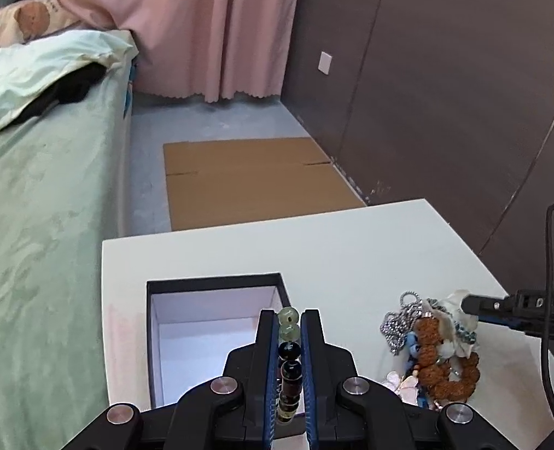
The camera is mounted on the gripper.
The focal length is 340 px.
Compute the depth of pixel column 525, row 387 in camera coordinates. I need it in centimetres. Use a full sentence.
The z-distance from the camera to pixel column 525, row 387 is 25.2 centimetres.
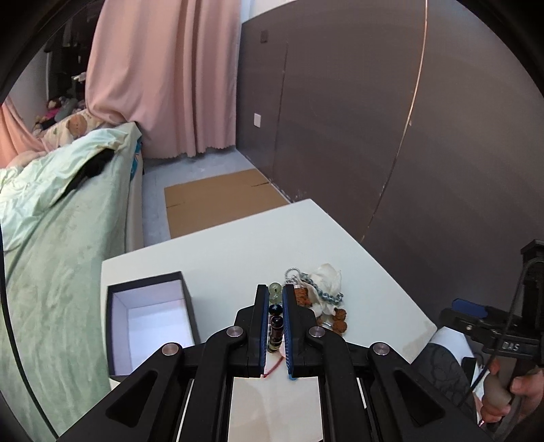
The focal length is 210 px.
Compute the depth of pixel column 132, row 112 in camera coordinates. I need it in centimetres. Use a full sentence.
The z-distance from the camera to pixel column 132, row 112 is 104.3 centimetres.
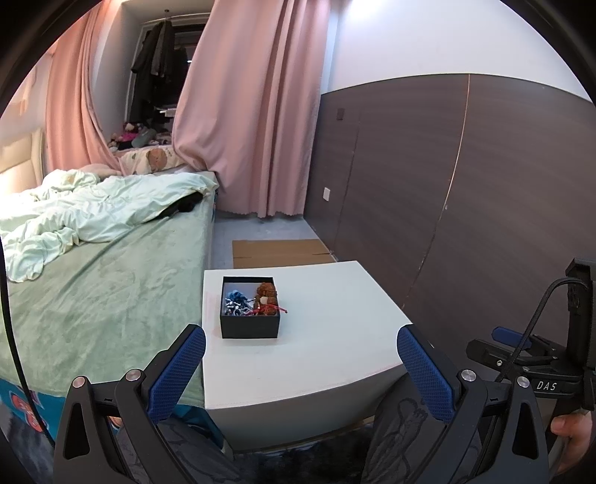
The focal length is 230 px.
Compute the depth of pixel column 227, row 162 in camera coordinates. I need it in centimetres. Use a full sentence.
The z-distance from the camera to pixel column 227, row 162 is 165.3 centimetres.
